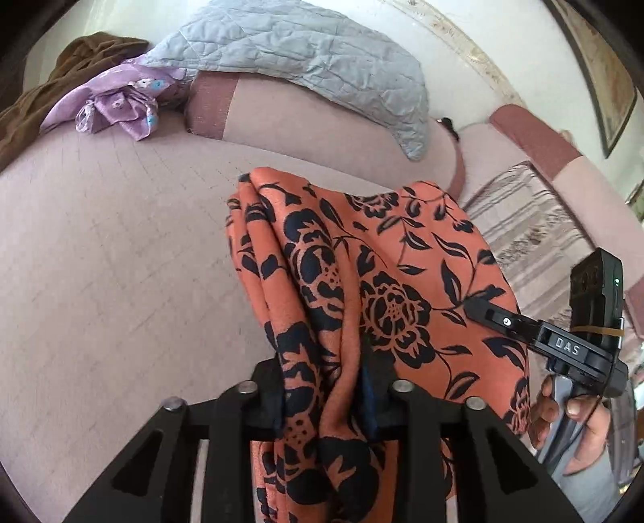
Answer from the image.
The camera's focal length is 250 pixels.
- camera to the pink quilted bed at (121, 261) distance pls
A rough figure will do.
- 0.21 m.
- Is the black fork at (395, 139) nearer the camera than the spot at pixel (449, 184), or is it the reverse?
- I don't see any black fork in this image.
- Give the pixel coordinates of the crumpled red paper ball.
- I can't see the crumpled red paper ball here.
